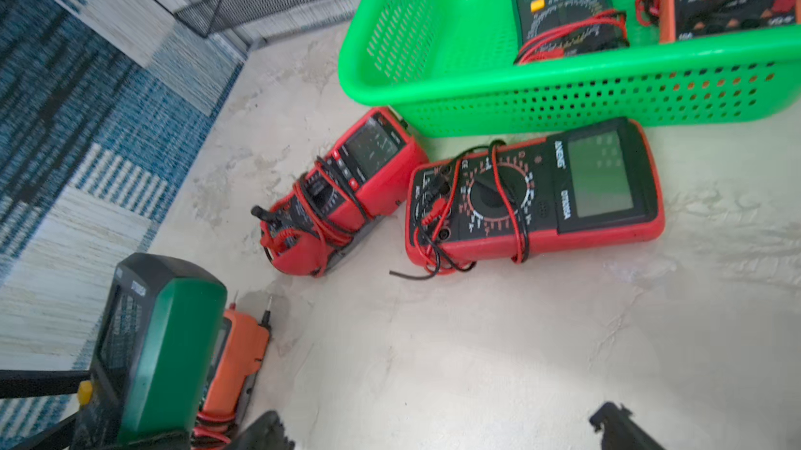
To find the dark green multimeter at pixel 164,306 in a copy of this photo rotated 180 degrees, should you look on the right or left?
right
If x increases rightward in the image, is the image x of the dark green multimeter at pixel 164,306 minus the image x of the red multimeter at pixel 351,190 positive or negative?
negative
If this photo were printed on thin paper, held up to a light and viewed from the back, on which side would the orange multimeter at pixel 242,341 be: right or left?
right
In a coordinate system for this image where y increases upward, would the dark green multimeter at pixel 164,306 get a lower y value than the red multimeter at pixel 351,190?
yes
